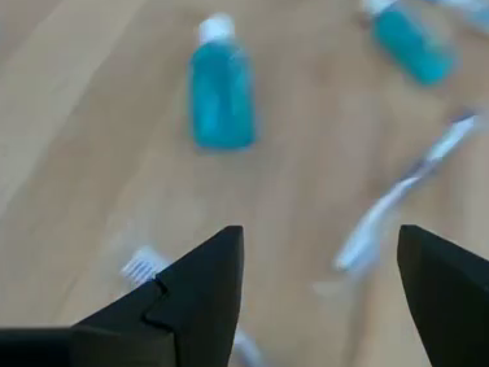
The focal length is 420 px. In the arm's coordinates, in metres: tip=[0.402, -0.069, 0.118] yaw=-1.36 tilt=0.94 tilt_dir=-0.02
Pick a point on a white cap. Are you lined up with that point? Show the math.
White cap: at (217, 30)
Going straight down, the gripper lands at: (228, 327)
Offset right in the picture ≈ -0.025 m
Offset up in the picture ≈ 0.175 m
Picture right, in the arm's axes = (cos(yaw), sin(yaw)) = (cos(-1.36), sin(-1.36)) = (0.209, -0.978)
Picture up, in the arm's axes = (-sin(yaw), cos(yaw)) = (0.978, 0.209)
Move = offset right × picture right + offset up × picture up = -0.025 × (0.209, -0.978) + 0.175 × (0.978, 0.209) = (0.166, 0.061) m
Target = tip + move = (0.402, -0.069) + (0.166, 0.061) = (0.568, -0.008) m
Distance to move = √(0.166² + 0.061²) = 0.177 m
Lined up (within 0.02 m)? 0.177 ≥ 0.02, so no
